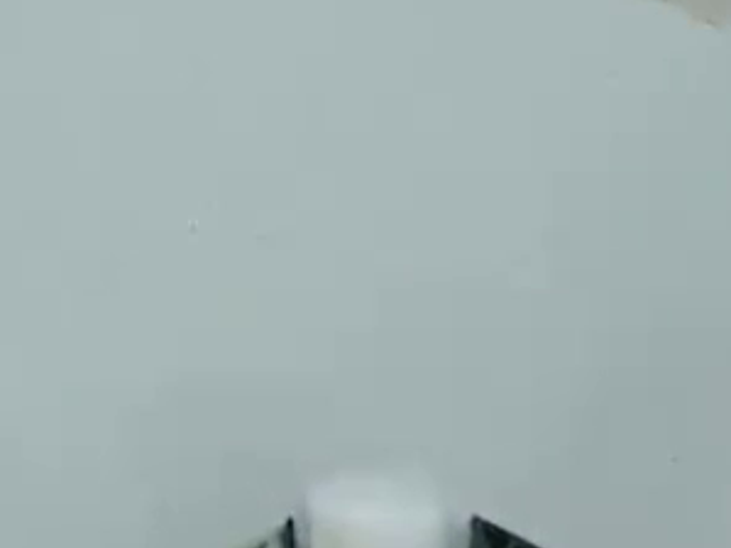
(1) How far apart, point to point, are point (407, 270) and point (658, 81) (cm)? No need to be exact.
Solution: Just about 15 cm.
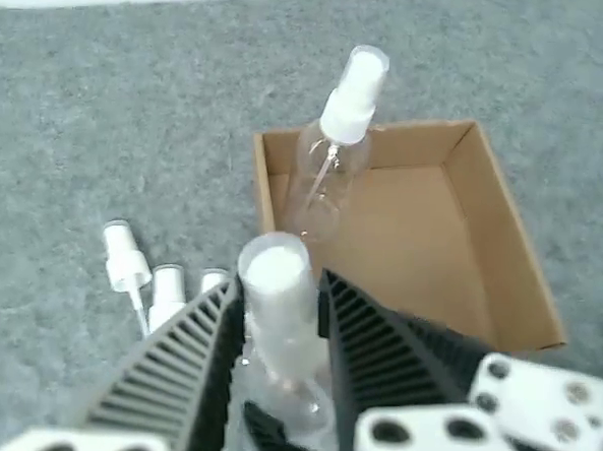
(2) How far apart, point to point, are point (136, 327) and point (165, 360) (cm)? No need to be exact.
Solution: Just about 21 cm.
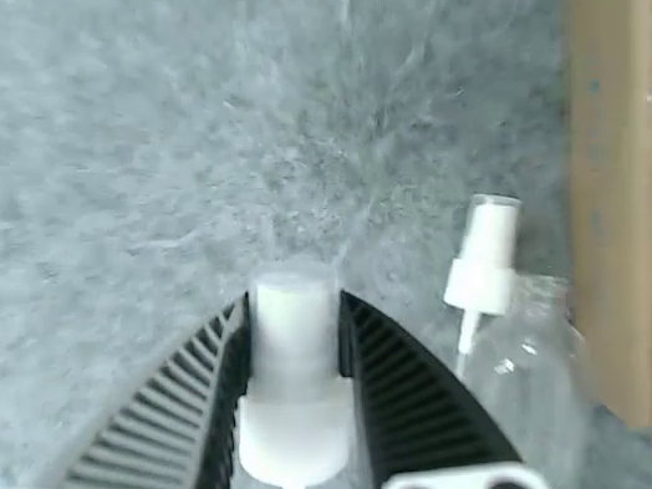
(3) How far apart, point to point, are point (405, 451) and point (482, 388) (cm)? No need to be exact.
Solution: Just about 15 cm.
